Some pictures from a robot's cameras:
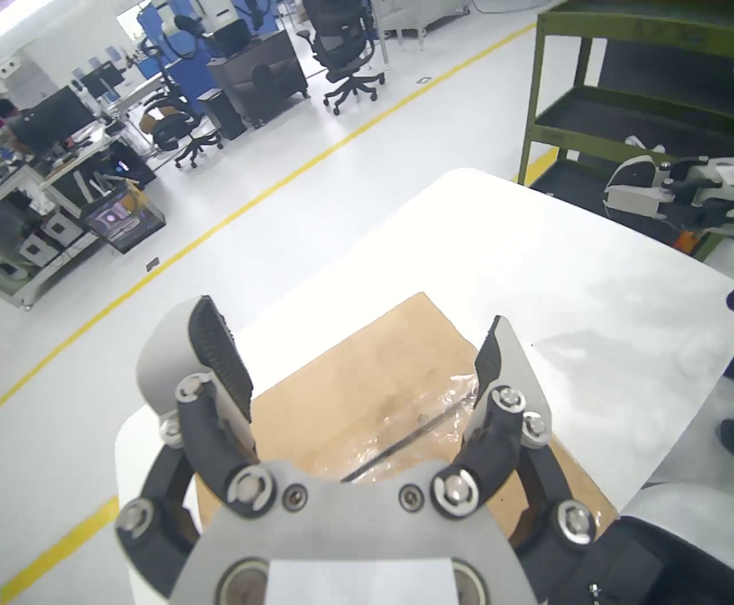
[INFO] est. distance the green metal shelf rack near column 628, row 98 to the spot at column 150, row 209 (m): 3.087
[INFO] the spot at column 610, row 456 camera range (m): 0.296
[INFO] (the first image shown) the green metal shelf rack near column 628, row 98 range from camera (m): 0.843
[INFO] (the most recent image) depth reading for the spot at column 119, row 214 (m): 2.181
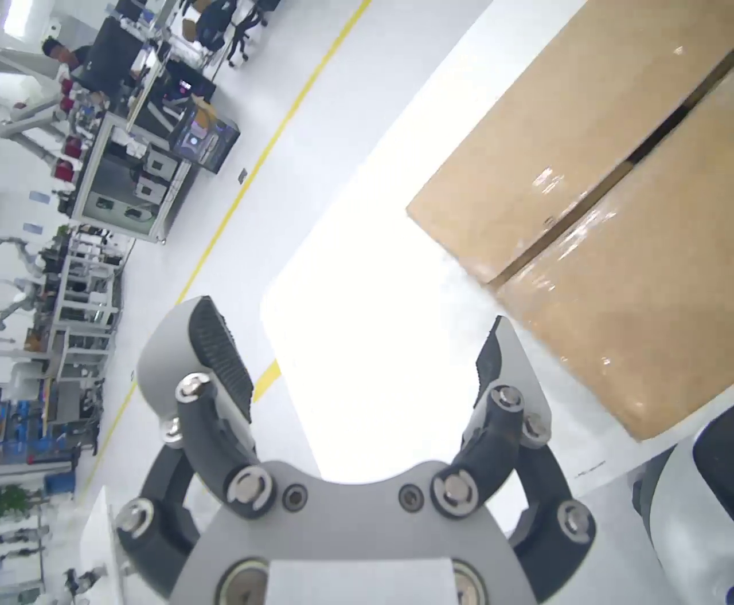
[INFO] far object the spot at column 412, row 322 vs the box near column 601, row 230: spot at column 412, row 322
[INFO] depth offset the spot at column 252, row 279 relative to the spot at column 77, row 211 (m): -0.700
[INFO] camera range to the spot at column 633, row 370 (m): 0.146
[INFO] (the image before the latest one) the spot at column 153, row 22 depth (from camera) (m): 2.604
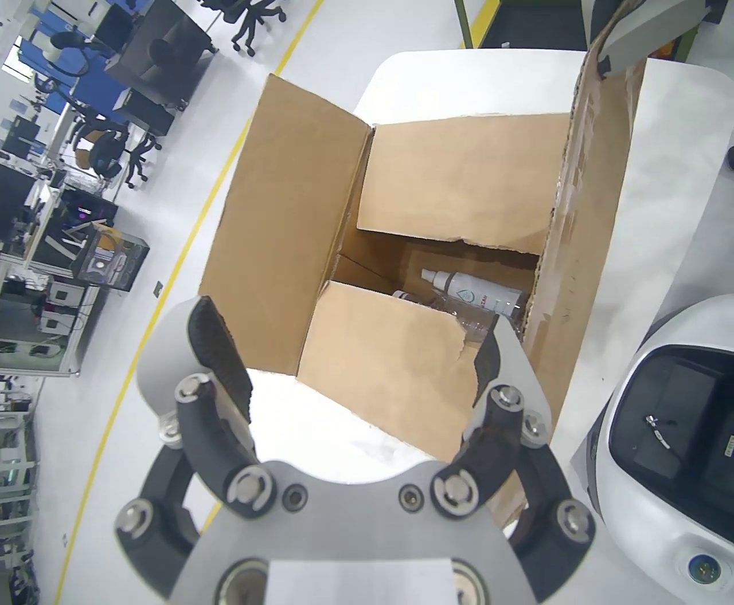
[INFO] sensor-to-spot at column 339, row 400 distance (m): 0.277
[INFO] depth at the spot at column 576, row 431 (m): 0.299
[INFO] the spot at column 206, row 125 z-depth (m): 2.342
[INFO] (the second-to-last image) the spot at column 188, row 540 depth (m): 0.063
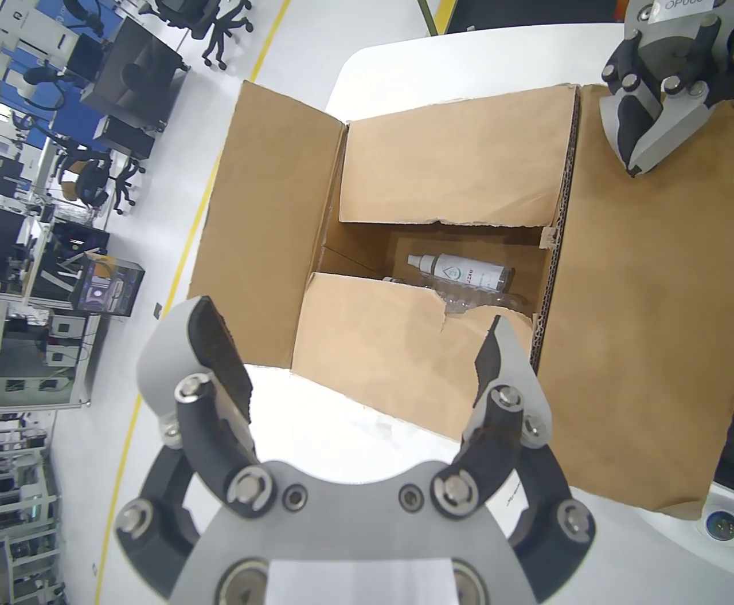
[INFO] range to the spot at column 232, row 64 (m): 2.187
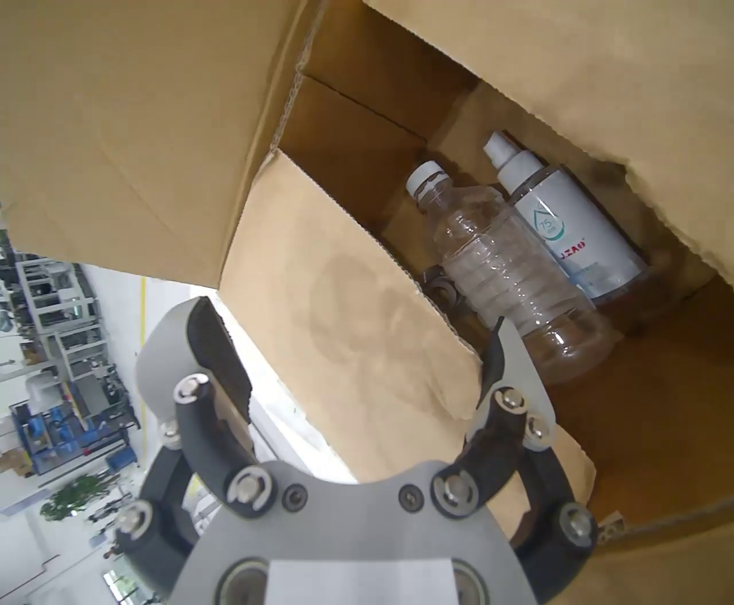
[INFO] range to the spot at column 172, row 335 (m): 0.089
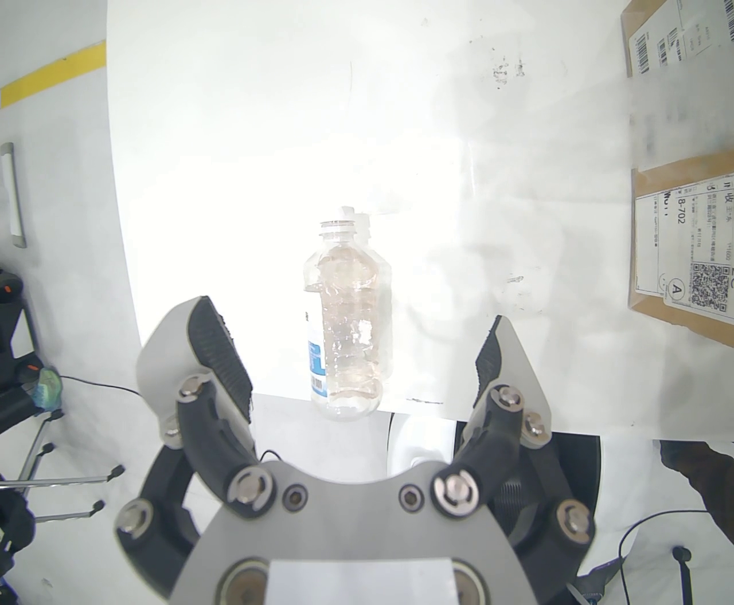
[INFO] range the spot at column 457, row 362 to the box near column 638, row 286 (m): 0.157
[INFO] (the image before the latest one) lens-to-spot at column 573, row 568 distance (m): 0.053
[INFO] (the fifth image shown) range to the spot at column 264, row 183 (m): 0.166
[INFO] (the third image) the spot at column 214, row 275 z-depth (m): 0.268
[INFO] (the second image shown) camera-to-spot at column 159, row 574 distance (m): 0.053
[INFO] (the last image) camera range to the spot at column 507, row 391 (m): 0.090
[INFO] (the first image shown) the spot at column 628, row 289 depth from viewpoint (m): 0.393
